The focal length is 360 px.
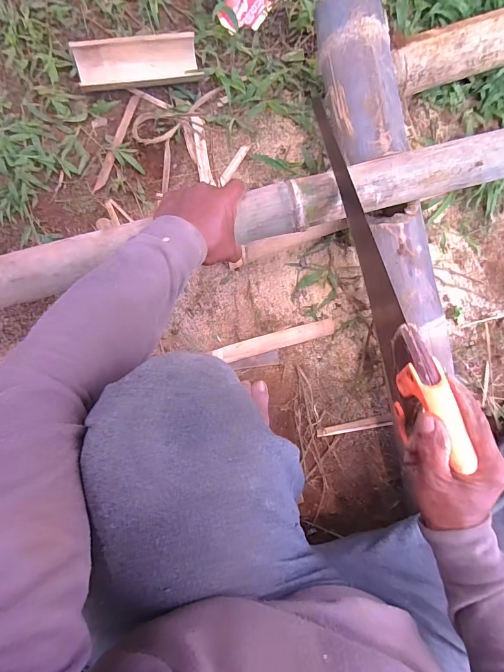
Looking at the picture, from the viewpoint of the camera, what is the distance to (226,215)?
0.424 meters

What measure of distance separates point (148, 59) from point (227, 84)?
0.140m

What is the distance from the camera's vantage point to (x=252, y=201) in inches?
17.73

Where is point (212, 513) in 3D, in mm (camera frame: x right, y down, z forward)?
(-22, 99, 203)

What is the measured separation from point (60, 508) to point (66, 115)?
0.646 meters

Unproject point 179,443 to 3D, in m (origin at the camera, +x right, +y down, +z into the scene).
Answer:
(-0.039, 0.058, 0.195)

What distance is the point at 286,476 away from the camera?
0.932 feet

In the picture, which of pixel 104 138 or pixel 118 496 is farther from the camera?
pixel 104 138

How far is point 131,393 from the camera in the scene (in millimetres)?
217

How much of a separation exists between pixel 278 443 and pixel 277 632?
108mm

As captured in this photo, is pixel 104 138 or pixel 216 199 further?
pixel 104 138

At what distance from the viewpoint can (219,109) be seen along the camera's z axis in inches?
25.55

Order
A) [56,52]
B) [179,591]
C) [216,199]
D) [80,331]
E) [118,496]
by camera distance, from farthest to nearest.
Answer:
[56,52] > [216,199] > [80,331] > [179,591] > [118,496]

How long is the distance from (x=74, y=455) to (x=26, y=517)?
0.148ft

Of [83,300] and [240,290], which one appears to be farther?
[240,290]

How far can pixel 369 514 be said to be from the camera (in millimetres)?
615

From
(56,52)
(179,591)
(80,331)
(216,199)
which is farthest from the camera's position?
(56,52)

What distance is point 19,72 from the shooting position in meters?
0.592

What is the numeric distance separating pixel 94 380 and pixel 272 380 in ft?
1.288

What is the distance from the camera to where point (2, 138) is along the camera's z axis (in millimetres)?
576

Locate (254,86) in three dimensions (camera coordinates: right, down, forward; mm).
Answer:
(4, -438, 634)

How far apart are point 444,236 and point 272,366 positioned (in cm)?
39.9

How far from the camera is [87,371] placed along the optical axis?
255 millimetres
